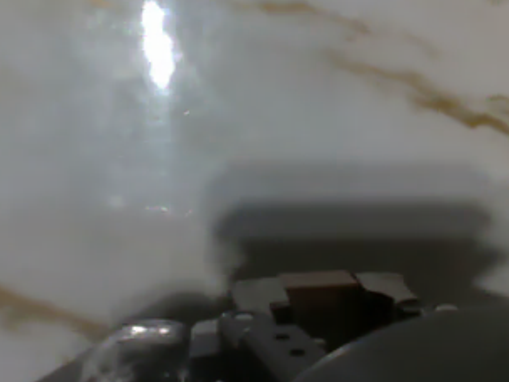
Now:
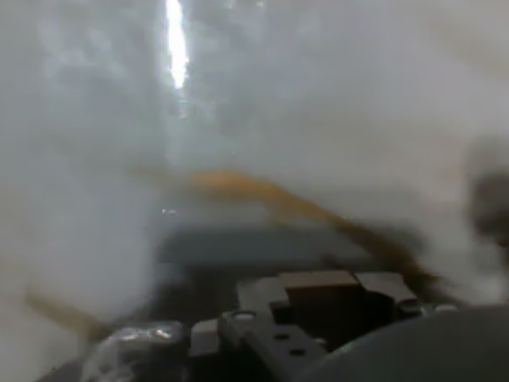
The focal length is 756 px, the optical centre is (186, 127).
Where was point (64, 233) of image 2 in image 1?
out of view
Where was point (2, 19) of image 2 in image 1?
out of view
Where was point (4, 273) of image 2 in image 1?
out of view
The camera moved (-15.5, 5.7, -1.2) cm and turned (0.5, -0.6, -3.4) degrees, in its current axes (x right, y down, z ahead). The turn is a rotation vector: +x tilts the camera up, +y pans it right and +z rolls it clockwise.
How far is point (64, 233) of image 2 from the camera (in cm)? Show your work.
Match in image 1: out of view, so can't triangulate
Estimated depth ≈ 27.6 cm
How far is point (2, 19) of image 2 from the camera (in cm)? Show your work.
Match in image 1: out of view, so can't triangulate
Estimated depth ≈ 27.8 cm
